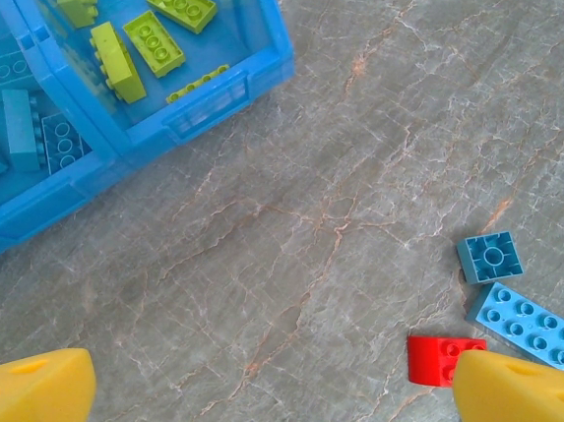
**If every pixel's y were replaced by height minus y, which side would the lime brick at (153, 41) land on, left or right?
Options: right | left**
left

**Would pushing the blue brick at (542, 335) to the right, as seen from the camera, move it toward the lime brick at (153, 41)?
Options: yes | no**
no

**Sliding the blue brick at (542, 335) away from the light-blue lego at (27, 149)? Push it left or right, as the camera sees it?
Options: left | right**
right

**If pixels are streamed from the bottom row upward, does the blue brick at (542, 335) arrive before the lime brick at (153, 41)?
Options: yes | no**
yes

